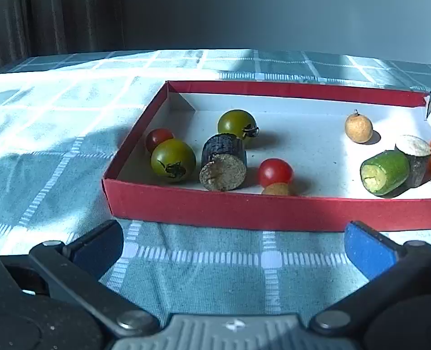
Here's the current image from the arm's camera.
Query: Which lies at a shorter distance from the camera: the shallow red box at (307, 210) or the tan round fruit at (358, 127)? Answer in a sentence.
Result: Of the two, the shallow red box at (307, 210) and the tan round fruit at (358, 127), the one nearest the camera is the shallow red box.
Query: Depth check: which is nearer the camera, the small brown fruit at (276, 189) or the spot at pixel (121, 57)? Answer in a sentence.
Result: Between the small brown fruit at (276, 189) and the spot at pixel (121, 57), the one closer to the camera is the small brown fruit at (276, 189).
Query: What's the depth to the spot at pixel (45, 317), in cm? Answer in a sentence.
Result: The z-distance from the camera to the spot at pixel (45, 317) is 6.0 centimetres.
Query: The tan round fruit at (358, 127) from the shallow red box at (307, 210), distance, in cm? Answer in a sentence.
Result: The shallow red box at (307, 210) lies at a distance from the tan round fruit at (358, 127) of about 13.9 centimetres.
Query: Find the real distance, not the image one, between the spot at pixel (338, 49) and the small brown fruit at (276, 189). [cm] Answer in a sentence.
Result: The Euclidean distance from the spot at pixel (338, 49) to the small brown fruit at (276, 189) measures 97.3 centimetres.
Query: Can you tell how far the spot at pixel (58, 137) is from the camera, in cm? Answer in a sentence.
Result: From the viewpoint of this photo, the spot at pixel (58, 137) is 32.4 centimetres away.
Query: depth from camera for the spot at pixel (175, 88)
[cm] Answer in a sentence.
Result: Looking through the camera, the spot at pixel (175, 88) is about 36.2 centimetres away.
